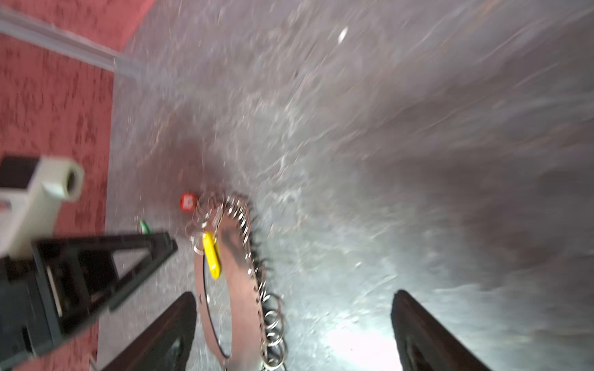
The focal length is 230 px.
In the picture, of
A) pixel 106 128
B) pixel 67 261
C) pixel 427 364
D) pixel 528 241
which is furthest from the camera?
pixel 106 128

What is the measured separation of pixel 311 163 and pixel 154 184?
320 millimetres

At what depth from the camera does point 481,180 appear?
0.12 m

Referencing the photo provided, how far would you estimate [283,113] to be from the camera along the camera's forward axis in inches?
8.14

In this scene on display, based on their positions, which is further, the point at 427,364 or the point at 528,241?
the point at 528,241

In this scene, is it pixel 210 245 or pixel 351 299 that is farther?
pixel 210 245

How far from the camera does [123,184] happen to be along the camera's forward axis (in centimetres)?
48.8

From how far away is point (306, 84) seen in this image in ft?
0.63

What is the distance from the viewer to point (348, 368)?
0.16 meters

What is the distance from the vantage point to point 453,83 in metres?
0.13

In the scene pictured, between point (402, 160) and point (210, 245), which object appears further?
point (210, 245)

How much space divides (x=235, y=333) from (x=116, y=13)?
0.67 metres

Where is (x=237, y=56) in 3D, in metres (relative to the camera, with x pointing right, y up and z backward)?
(-0.068, 0.138, -0.253)

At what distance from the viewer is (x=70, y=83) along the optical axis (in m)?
0.57

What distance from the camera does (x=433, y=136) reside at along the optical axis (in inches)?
5.28

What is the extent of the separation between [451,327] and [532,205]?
0.230 ft

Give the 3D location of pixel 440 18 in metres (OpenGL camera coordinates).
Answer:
(0.084, 0.092, -0.133)

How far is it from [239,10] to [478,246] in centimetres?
30.3

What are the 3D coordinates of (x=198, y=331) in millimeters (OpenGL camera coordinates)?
(-118, -162, -280)

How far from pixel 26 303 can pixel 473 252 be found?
25.8 centimetres

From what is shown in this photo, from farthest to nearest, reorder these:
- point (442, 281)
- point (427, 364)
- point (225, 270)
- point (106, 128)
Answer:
point (106, 128), point (225, 270), point (442, 281), point (427, 364)

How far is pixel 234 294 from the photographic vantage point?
0.24m
